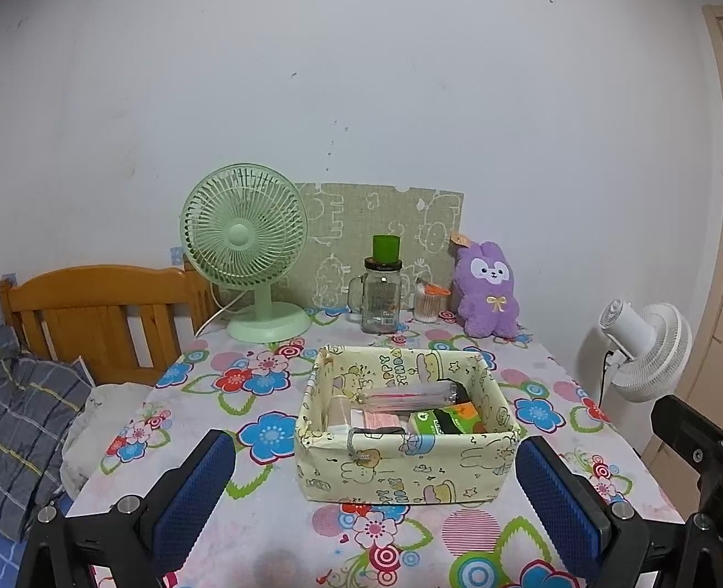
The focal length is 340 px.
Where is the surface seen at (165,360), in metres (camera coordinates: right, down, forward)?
(-0.530, 0.164, 0.790)

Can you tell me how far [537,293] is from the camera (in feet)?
2.615

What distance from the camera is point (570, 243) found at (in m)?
0.756

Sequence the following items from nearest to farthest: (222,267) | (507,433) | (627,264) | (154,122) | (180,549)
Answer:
(180,549), (507,433), (222,267), (154,122), (627,264)

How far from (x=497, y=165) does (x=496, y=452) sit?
655 mm

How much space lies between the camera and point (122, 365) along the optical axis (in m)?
0.794

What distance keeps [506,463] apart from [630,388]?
0.666 m

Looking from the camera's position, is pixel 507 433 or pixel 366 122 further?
pixel 366 122

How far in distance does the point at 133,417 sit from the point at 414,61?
33.41 inches

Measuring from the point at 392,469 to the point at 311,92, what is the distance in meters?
0.717

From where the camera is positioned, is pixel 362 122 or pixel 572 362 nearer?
pixel 362 122

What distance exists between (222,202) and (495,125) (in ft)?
1.978

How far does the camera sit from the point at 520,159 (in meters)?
0.694

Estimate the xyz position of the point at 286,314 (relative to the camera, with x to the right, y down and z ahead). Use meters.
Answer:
(-0.154, 0.039, 0.681)

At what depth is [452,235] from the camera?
74.0 centimetres

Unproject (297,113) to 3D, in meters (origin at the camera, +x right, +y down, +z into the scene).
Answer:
(-0.141, -0.396, 0.656)

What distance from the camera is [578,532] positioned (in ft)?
0.178

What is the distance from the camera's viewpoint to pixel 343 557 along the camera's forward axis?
226 mm

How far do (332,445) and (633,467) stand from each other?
0.398 metres

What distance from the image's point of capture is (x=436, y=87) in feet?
2.111

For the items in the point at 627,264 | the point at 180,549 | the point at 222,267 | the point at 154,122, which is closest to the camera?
the point at 180,549

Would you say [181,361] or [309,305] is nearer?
[181,361]

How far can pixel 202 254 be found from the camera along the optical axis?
1.710ft
